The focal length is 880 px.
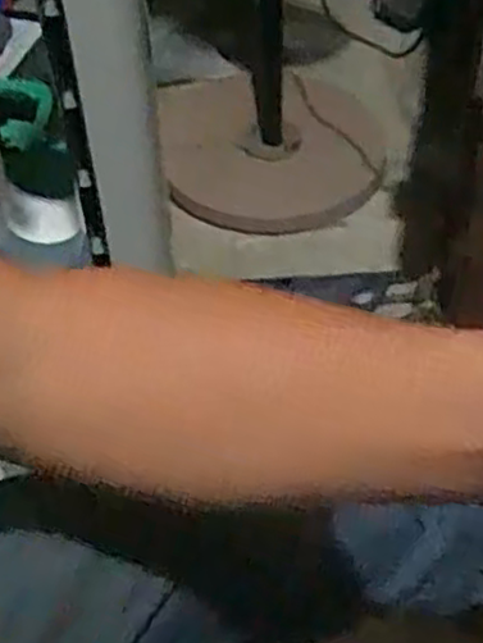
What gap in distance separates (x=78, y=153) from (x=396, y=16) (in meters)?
1.31

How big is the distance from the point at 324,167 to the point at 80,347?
1.21m

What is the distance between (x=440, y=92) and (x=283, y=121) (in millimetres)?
289

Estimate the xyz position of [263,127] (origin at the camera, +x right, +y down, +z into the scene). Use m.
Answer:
(0.040, -0.354, 1.574)

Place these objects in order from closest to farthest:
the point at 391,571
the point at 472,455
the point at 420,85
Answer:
the point at 472,455
the point at 391,571
the point at 420,85

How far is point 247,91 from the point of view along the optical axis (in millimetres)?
1626

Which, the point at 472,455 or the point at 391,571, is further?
the point at 391,571

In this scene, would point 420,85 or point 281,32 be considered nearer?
point 420,85

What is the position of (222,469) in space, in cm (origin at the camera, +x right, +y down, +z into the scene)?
(-0.6, 5.2, 31.7)

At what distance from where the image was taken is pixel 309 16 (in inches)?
65.23

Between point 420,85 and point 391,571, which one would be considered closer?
point 391,571

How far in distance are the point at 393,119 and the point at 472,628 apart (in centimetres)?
88.1

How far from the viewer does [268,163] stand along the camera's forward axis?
4.909ft

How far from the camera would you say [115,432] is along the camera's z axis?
0.32 metres

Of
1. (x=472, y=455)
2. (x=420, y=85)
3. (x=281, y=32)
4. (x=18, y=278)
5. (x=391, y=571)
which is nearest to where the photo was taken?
(x=472, y=455)

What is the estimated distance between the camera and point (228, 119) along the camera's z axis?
5.128 feet

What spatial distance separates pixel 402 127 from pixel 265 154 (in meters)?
0.25

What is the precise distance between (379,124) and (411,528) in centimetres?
108.1

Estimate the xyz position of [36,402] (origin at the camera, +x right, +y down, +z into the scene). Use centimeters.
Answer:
(-7.3, 2.9, 32.4)

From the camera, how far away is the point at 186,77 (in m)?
1.64

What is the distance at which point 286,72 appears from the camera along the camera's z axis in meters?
1.63

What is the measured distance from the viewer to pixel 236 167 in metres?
1.51

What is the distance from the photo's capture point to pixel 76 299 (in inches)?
13.10
